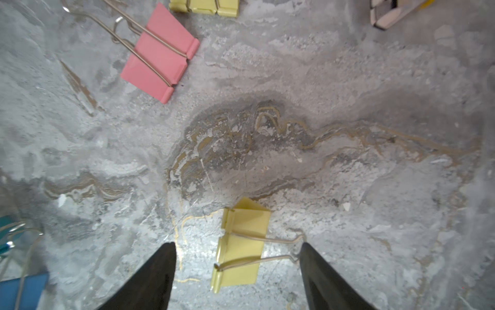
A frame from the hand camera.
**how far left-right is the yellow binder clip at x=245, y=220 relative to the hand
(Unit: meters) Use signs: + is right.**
+0.004

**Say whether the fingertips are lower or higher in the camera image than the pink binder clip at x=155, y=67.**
lower

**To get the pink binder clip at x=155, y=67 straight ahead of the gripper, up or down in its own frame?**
up

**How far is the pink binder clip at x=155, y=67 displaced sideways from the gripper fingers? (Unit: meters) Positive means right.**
-0.058

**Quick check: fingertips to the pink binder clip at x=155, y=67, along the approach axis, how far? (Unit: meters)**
0.069

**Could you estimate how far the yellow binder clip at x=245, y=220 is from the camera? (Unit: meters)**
0.111

